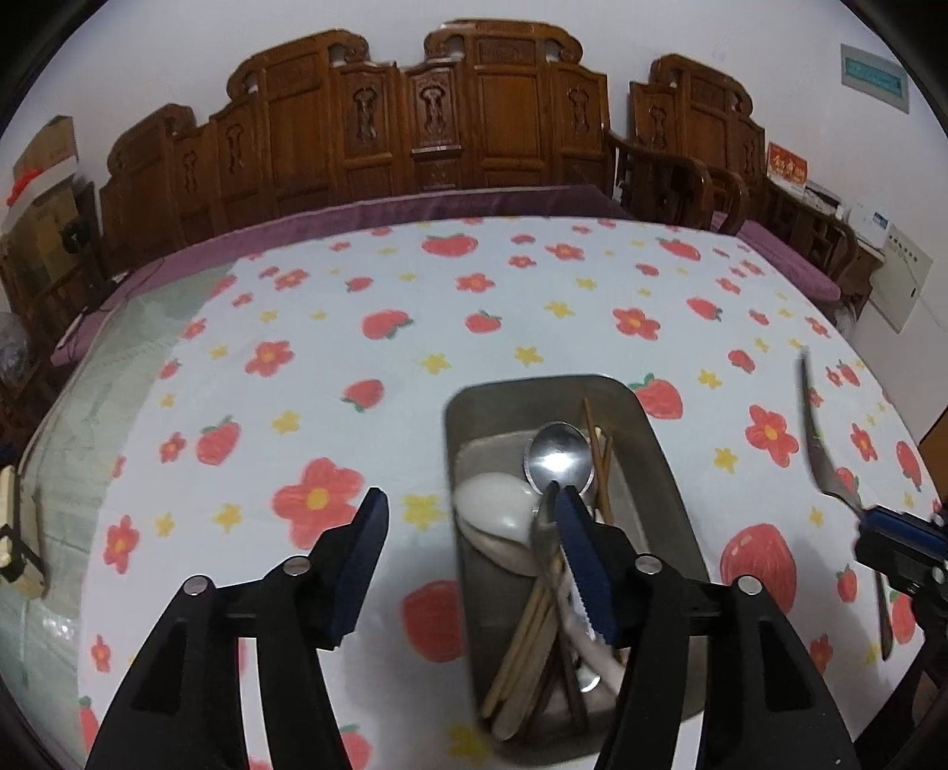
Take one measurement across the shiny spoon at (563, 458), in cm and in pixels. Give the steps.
True span ≈ 4.3 cm
Edge pixels: (524, 454), (592, 462)
Apparent span = √((592 − 524)² + (462 − 454)²) = 68 px
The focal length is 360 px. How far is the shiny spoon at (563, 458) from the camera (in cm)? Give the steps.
Depth = focal length × true span / apparent span = 360 × 4.3 / 68 = 22.8 cm
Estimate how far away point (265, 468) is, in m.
0.245
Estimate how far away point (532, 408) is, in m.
0.242
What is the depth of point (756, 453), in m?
0.240
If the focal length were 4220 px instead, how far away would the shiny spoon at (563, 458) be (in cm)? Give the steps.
Depth = focal length × true span / apparent span = 4220 × 4.3 / 68 = 266.9 cm
